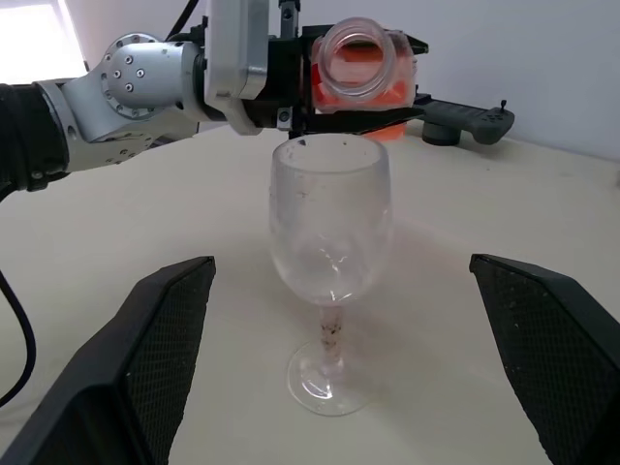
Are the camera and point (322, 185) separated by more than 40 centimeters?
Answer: No
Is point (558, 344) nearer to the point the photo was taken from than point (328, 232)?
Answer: Yes
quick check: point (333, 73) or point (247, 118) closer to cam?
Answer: Point (333, 73)
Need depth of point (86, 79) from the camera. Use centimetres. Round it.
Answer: About 24 centimeters
